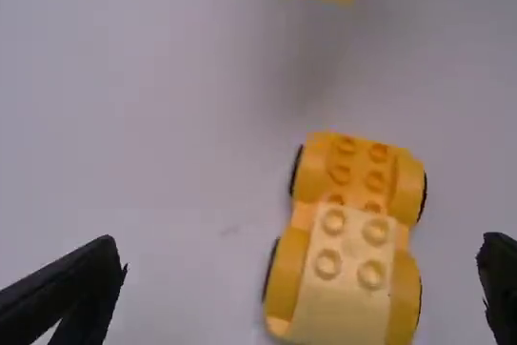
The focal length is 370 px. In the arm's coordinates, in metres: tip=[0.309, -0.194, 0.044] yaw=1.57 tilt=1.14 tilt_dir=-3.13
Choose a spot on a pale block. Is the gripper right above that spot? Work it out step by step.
Pale block: pixel (347, 299)
Spot straight below the gripper: (304, 299)
Gap right in the image ≈ 0.015 m
Gap up in the image ≈ -0.001 m
Image right, in the arm's axes = (cos(yaw), sin(yaw)) = (cos(1.57), sin(1.57)) = (0.001, 1.000)
Image up, in the arm's axes = (-sin(yaw), cos(yaw)) = (-1.000, 0.001)
Move = gap right · image right + gap up · image up = 0.015 · (0.001, 1.000) + (-0.001) · (-1.000, 0.001) = (0.001, 0.015) m
New position = tip + move = (0.309, -0.194) + (0.001, 0.015) = (0.310, -0.179) m
Distance to move = √(0.001² + 0.015²) = 0.015 m
Lined up (within 0.02 m)? 0.015 < 0.02, so yes
